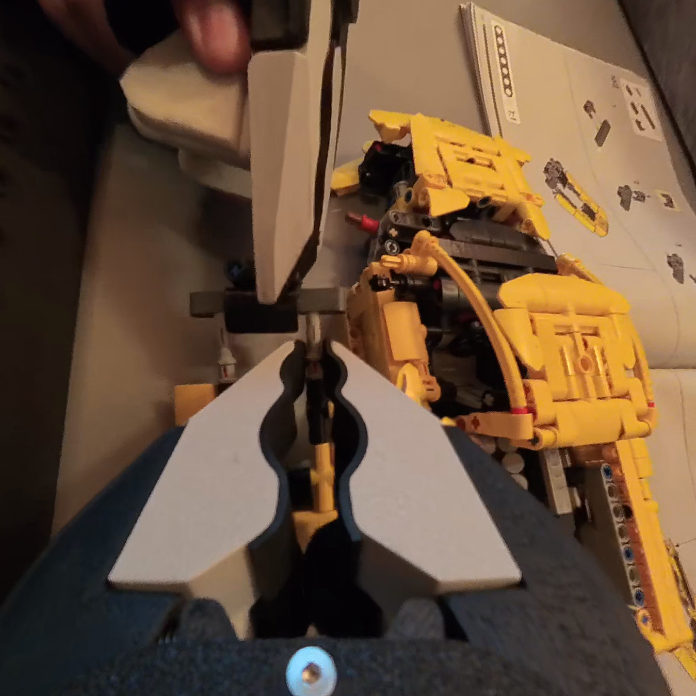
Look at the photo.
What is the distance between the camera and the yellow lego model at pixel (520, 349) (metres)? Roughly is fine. Roughly 0.14 m.
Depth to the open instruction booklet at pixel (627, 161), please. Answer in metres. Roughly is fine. Approximately 0.35 m.
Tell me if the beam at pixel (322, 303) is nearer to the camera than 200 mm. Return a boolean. true
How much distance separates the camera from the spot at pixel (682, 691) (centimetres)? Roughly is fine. It's roughly 21 cm from the lens.
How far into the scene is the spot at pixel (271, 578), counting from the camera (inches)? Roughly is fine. 3 in.
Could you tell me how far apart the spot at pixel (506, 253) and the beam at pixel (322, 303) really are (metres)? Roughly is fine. About 0.10 m, straight-line.
